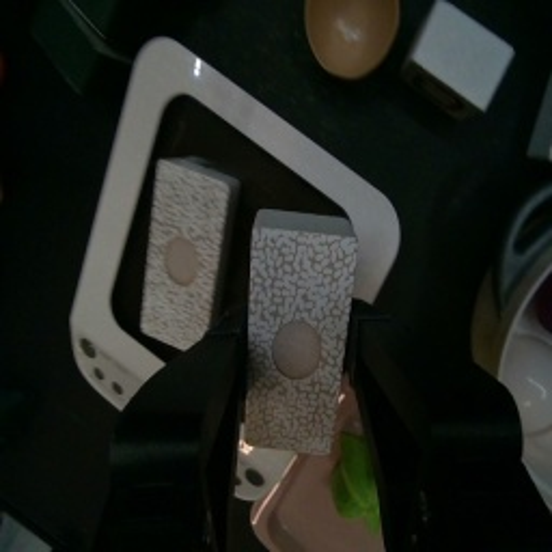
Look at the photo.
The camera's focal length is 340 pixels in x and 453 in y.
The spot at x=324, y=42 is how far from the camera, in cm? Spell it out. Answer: Seventeen centimetres
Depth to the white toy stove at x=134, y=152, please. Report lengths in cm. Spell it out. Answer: Twenty centimetres
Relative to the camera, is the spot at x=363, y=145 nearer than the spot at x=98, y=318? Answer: Yes
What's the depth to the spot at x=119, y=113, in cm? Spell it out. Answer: Twenty-one centimetres
